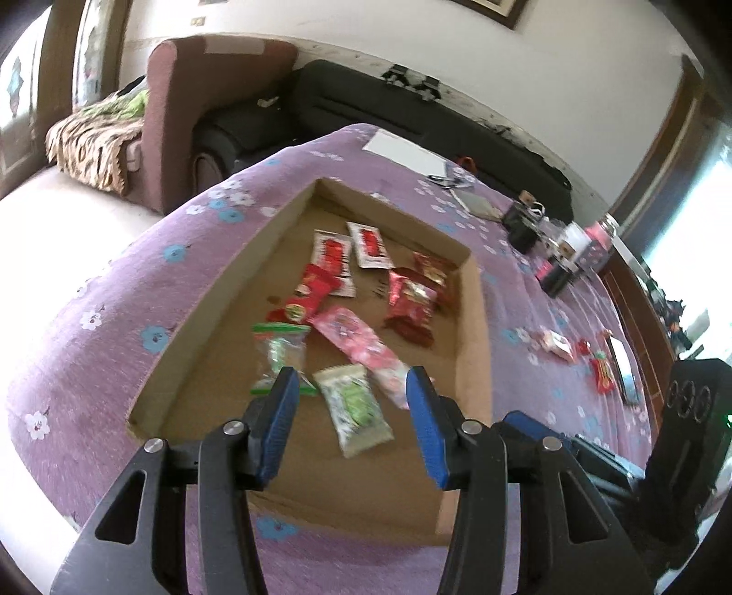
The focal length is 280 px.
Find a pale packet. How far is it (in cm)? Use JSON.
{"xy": [355, 410], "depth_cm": 16.4}
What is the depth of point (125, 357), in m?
0.139
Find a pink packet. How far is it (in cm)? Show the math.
Pixel: (357, 339)
Endpoints: (360, 364), (382, 341)
Size in pixels = √((382 − 360)² + (364 − 341)²) = 32 px
Actual size ≈ 2.3 cm
Depth = focal length × actual size ÷ size in pixels = 280 × 2.3 ÷ 32 = 20.1 cm
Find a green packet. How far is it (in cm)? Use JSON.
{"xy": [279, 357], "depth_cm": 17.0}
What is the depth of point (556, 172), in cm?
126.4
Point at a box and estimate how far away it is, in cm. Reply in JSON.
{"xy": [476, 339], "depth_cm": 23.5}
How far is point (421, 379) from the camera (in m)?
0.105
